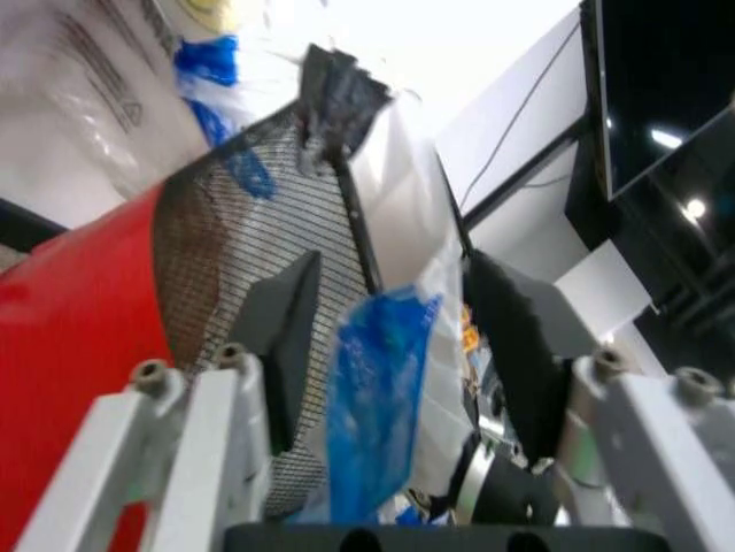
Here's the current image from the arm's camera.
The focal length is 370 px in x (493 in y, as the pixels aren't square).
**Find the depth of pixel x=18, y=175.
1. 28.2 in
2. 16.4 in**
2

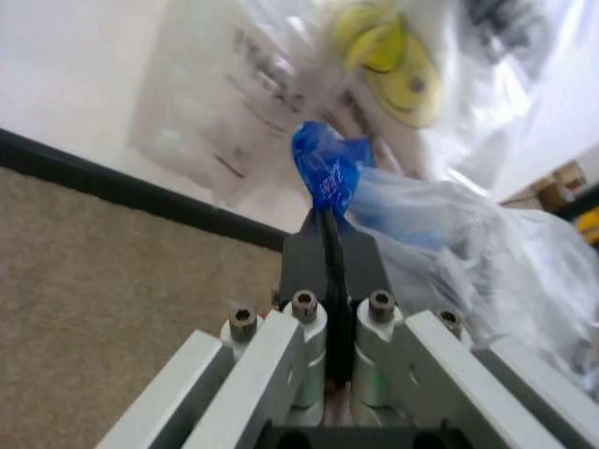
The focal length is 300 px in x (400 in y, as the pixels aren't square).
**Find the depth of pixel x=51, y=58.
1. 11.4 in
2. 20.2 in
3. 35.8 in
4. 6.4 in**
1

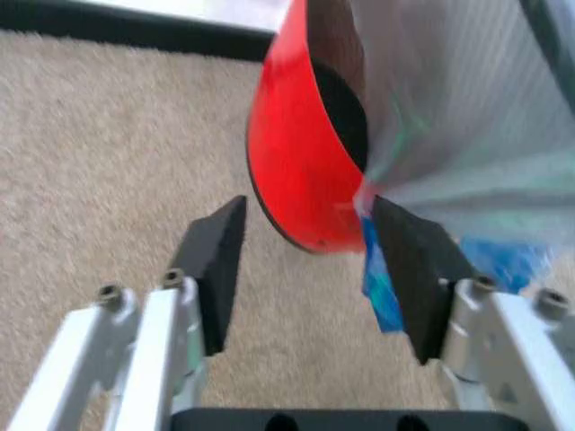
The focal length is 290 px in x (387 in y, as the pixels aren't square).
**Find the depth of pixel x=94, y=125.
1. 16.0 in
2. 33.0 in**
1

